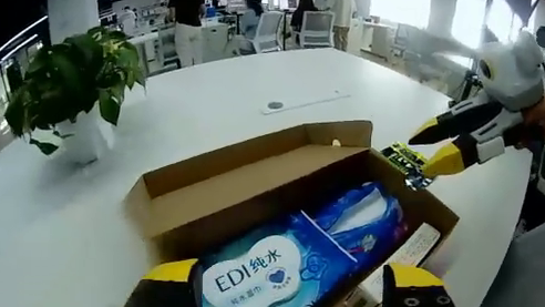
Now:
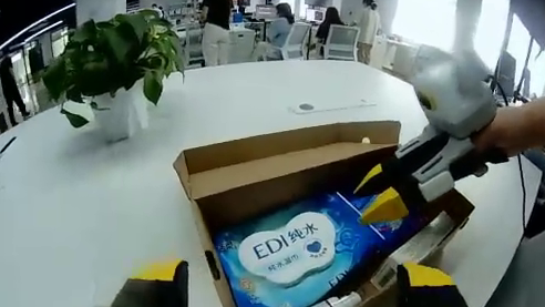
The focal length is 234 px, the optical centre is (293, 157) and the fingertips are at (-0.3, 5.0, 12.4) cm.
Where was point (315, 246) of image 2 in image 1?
[278, 275]
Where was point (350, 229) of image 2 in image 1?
[317, 254]
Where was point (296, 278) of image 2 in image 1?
out of view
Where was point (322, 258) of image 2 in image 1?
[286, 289]
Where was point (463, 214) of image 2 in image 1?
[448, 225]
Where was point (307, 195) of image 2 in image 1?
[270, 216]
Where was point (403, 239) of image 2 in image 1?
[379, 260]
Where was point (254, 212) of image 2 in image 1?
[215, 239]
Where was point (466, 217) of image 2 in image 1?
[451, 228]
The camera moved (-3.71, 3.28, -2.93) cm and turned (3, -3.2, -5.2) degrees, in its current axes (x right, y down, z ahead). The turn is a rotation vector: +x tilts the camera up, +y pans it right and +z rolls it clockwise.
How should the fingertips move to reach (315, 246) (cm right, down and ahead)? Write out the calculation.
In image 1: (278, 275)
Lens distortion: too large to triangulate
Depth ≈ 23.6 cm
Right of the camera ≈ 2.3 cm
Down from the camera ≈ 9.5 cm
From the fingertips = (right, down, depth) − fingertips = (2.3, 9.5, 23.6) − (-0.3, 5.0, 12.4) = (2.6, 4.5, 11.2) cm
Between the fingers? no
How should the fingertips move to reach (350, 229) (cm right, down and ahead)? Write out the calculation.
In image 1: (317, 254)
Lens distortion: small
With the camera's turn undone = (317, 254) rotated by (-3, 3.2, 5.2) degrees = (321, 272)
Disparity in y = 272 − 229 = 43 px
Pixels from centre = 272 − 157 = 115 px
Depth = (focal length × move down − pixels from centre × move ahead) ÷ disparity = (234 × 3.28 − 115 × (-2.93)) ÷ 43 = (767.52 − (-336.95)) ÷ 43 = 1104.47 ÷ 43 = 25.7 cm
Right of the camera ≈ 6.6 cm
Down from the camera ≈ 8.4 cm
From the fingertips = (right, down, depth) − fingertips = (6.6, 8.4, 25.7) − (-0.3, 5.0, 12.4) = (6.9, 3.4, 13.3) cm
Between the fingers? no
